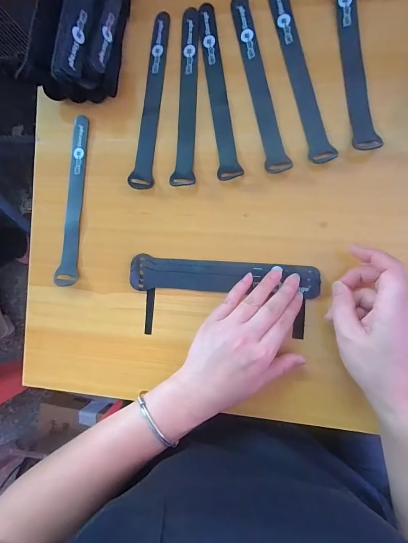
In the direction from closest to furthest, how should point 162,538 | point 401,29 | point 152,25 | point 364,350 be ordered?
point 162,538, point 364,350, point 401,29, point 152,25

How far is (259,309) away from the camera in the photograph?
275mm

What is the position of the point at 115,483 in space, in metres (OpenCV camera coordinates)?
(-0.076, 0.182, 0.248)

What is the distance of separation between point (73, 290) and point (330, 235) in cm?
28.9

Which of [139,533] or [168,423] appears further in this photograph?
[168,423]

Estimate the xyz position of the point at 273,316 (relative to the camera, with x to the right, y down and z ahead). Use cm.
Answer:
(6.6, 4.2, 27.3)

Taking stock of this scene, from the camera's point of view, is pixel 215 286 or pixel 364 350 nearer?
pixel 364 350

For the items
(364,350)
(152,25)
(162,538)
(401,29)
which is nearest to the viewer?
(162,538)

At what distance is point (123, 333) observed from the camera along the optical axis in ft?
1.084

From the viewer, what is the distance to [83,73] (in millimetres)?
305

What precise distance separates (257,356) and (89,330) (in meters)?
0.197

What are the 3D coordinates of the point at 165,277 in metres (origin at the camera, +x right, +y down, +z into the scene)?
(-0.043, 0.007, 0.324)

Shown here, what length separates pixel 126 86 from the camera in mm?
351

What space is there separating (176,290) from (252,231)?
0.105 metres

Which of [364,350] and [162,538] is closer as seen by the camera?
[162,538]

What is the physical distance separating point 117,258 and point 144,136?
14.4cm

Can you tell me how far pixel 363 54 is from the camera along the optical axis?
1.011 ft

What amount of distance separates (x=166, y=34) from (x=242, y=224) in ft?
0.804

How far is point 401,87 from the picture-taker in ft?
0.971

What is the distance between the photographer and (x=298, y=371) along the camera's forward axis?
0.987 feet

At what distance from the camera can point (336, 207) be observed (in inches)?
11.95

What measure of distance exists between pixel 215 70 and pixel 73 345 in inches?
13.92

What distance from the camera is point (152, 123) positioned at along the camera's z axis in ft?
1.115
